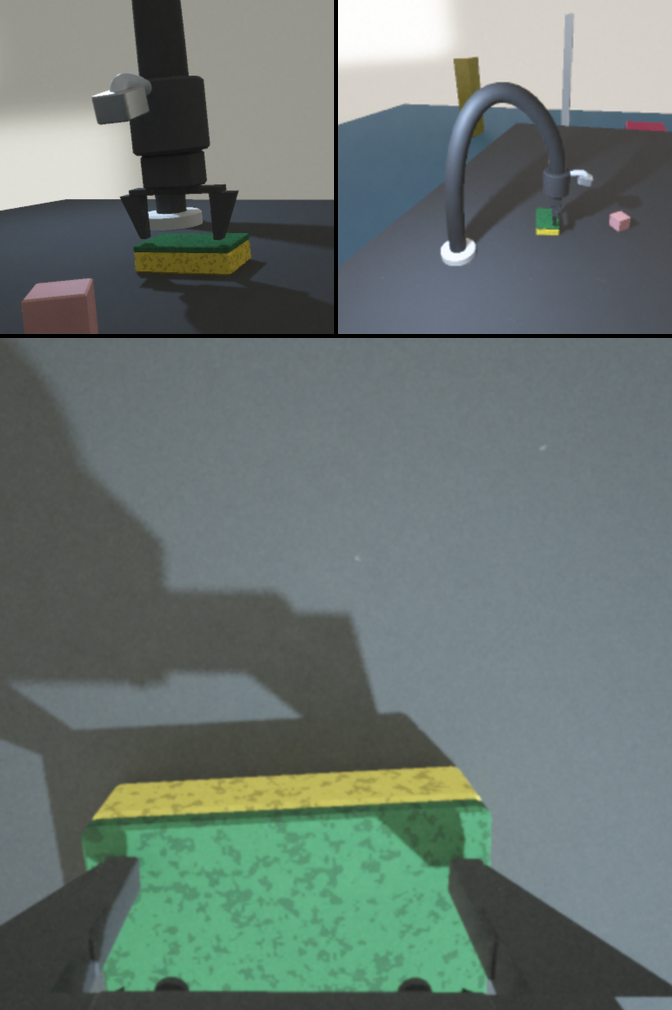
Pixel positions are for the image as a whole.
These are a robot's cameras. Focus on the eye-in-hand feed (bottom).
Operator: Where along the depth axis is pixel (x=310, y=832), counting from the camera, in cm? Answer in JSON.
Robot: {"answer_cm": 12.8}
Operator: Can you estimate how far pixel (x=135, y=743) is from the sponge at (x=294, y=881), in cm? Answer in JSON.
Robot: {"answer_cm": 5.8}
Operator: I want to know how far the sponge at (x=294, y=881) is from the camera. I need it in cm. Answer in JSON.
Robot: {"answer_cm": 13.1}
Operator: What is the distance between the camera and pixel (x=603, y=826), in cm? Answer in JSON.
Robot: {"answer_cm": 16.3}
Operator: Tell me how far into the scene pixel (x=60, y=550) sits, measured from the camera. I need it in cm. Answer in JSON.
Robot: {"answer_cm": 13.4}
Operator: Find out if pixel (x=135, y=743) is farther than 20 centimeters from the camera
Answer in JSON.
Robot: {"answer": false}
